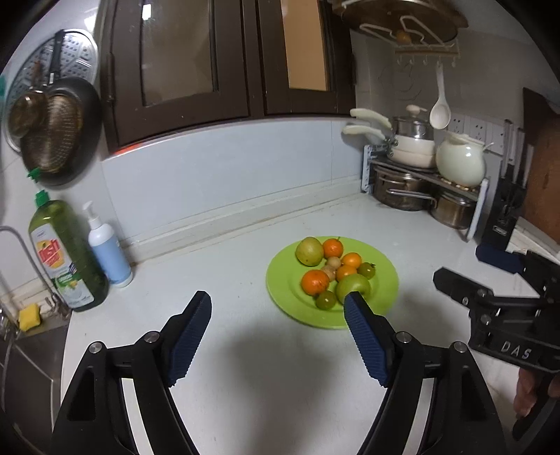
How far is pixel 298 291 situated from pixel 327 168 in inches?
16.21

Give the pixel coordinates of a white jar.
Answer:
[460, 159]

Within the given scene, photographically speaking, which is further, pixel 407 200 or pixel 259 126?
pixel 407 200

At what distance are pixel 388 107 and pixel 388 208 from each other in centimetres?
35.9

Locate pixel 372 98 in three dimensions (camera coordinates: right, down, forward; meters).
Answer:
(0.316, -0.464, 0.559)

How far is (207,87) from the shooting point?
16.41 inches

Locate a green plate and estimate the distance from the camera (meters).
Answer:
(385, 280), 0.318 meters

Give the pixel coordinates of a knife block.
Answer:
(508, 207)

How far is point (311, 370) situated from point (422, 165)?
580mm

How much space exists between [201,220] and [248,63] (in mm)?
422

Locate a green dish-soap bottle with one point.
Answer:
(67, 256)

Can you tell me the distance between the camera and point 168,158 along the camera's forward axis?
0.39 metres

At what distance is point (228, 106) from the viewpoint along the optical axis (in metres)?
0.45

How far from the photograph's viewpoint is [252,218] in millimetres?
534

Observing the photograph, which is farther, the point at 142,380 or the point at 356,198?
the point at 356,198

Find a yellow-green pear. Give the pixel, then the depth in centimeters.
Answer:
(309, 251), 36.2 centimeters

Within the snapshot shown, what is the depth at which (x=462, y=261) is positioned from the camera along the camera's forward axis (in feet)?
1.13

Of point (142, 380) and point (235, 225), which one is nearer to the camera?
point (142, 380)

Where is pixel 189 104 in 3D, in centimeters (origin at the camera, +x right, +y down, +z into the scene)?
(-20.6, -31.3, 40.4)

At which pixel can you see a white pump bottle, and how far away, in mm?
(107, 245), 306 mm

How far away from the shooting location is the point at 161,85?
1.171 ft

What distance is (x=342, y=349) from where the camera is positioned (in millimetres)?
241

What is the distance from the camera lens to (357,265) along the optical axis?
0.34 metres
